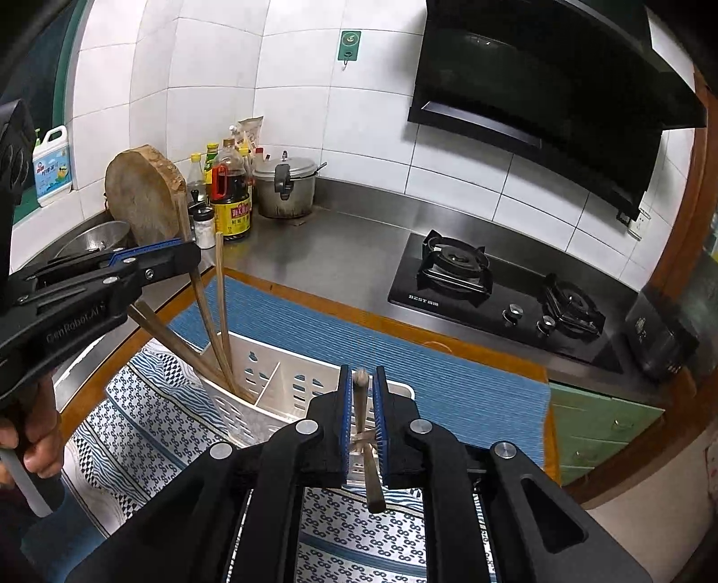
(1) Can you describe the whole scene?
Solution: A table covered with blue and patterned cloth stands in front of a metal kitchen counter, with a white basket holding long wooden utensils on it. Behind it are bottles, a round wooden board, a metal pot and a black stove under a dark range hood. The walls are covered in white tiles, and black gripper arms reach in from the left and the bottom.
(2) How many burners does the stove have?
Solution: The stove has two burners.
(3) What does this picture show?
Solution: It shows a kitchen with a white slotted basket on a cloth-covered table, and black grippers in the foreground.
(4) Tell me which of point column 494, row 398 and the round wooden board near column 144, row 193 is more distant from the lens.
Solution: The round wooden board near column 144, row 193.
